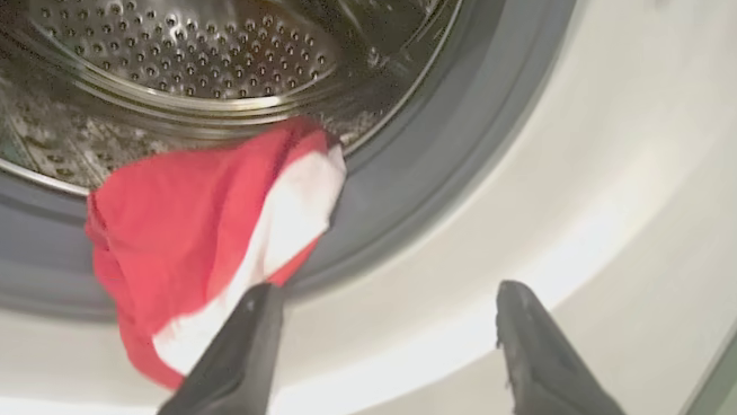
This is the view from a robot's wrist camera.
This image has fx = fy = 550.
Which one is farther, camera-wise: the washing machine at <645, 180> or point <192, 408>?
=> washing machine at <645, 180>
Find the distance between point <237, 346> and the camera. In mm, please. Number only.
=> 89
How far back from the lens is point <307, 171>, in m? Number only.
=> 0.257
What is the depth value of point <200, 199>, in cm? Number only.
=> 26.0
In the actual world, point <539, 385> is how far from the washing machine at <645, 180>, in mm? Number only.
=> 193
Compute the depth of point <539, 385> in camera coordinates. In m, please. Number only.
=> 0.077
